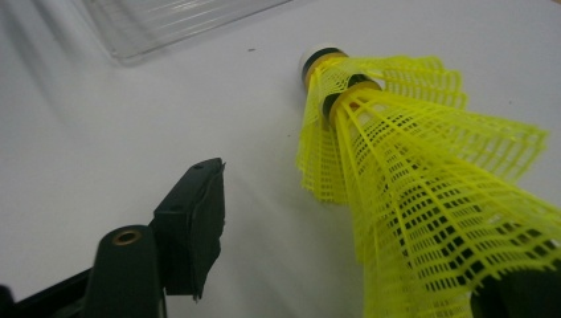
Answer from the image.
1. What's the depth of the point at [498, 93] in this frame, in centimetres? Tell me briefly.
From the lens, the point at [498, 93] is about 17.2 cm away.
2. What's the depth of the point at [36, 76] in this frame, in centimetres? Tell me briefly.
From the lens, the point at [36, 76] is about 15.4 cm away.
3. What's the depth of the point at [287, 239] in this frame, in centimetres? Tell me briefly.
From the lens, the point at [287, 239] is about 11.4 cm away.
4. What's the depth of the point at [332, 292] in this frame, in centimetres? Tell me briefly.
From the lens, the point at [332, 292] is about 10.4 cm away.
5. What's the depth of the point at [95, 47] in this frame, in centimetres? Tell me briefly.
From the lens, the point at [95, 47] is about 17.0 cm away.
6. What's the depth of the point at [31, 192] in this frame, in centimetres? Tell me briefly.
From the lens, the point at [31, 192] is about 11.7 cm away.
